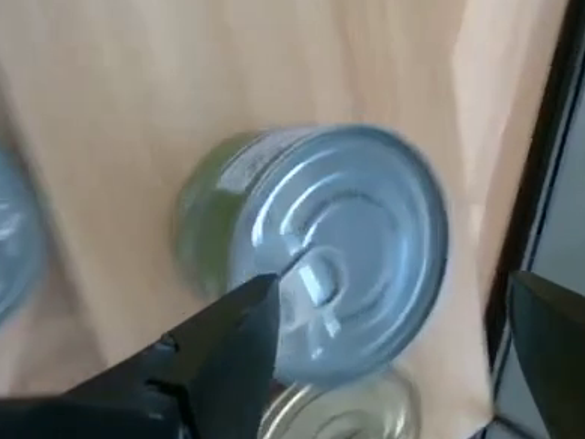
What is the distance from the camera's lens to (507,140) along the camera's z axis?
342mm

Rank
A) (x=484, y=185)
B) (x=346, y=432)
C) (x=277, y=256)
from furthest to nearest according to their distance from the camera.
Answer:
(x=484, y=185), (x=346, y=432), (x=277, y=256)

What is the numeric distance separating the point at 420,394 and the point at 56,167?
226 mm

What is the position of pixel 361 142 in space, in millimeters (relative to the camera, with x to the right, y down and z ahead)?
(23, -25, 157)

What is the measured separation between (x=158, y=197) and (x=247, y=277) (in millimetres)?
70

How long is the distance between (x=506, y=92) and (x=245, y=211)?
0.876ft

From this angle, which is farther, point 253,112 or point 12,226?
point 253,112

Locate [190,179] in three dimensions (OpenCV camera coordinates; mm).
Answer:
(-40, -16, 200)

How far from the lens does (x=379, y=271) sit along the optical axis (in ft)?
0.547

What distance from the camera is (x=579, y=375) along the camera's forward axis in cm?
7.5

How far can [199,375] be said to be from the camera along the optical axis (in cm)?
6.6

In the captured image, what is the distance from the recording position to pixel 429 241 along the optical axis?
0.573 ft

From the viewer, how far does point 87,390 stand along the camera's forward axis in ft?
0.207

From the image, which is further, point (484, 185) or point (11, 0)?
point (484, 185)

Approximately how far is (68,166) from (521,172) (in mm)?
304

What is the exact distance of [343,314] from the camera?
0.530 feet

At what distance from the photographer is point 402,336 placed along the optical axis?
17.3 cm
